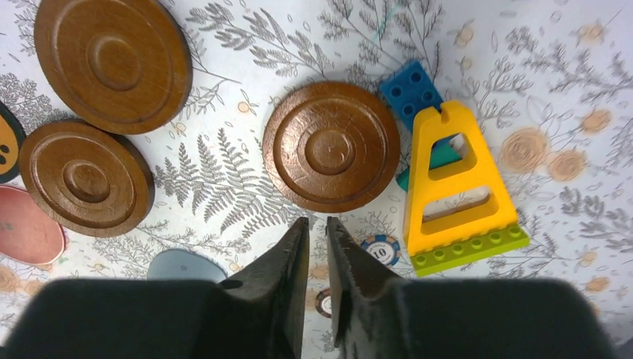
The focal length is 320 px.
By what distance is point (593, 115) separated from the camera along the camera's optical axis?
249 millimetres

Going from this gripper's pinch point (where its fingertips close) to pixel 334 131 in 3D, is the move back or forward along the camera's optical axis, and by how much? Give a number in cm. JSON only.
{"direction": "forward", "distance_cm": 10.2}

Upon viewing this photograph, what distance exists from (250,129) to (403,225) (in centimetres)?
16.0

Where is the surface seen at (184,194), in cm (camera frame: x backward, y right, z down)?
(-29.0, -12.2, 1.0)

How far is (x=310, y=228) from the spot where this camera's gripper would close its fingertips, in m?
0.153

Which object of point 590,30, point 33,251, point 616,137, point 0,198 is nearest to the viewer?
point 590,30

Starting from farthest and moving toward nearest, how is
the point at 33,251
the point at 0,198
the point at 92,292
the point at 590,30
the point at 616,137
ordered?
the point at 33,251 → the point at 0,198 → the point at 616,137 → the point at 590,30 → the point at 92,292

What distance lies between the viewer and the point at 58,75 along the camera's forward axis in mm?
240

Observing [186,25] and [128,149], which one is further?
[128,149]

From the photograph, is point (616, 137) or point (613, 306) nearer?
point (616, 137)

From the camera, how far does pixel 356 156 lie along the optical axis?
26.0 centimetres

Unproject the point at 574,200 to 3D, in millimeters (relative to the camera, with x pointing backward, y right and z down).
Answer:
(-280, 224, 15)

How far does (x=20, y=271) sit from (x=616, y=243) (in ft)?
1.935

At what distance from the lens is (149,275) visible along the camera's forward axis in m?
0.329

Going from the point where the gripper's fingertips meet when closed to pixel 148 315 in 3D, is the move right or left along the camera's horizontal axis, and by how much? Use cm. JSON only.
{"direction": "left", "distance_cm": 1.6}

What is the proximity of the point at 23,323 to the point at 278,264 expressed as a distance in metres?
0.060

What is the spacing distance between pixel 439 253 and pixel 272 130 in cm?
17.5

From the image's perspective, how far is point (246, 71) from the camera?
244 millimetres

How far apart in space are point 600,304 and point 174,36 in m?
0.463

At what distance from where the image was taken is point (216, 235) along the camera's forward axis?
30.7cm

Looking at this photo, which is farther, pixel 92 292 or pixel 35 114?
pixel 35 114

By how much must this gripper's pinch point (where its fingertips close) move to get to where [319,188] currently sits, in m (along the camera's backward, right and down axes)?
(-0.124, 0.001, -0.014)

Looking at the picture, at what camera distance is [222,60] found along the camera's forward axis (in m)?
0.242

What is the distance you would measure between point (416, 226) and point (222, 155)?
0.172 meters

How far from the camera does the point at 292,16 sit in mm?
228

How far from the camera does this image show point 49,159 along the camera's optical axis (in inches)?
10.63

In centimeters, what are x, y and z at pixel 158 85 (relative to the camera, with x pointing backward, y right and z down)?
(-24.2, -12.1, -7.3)
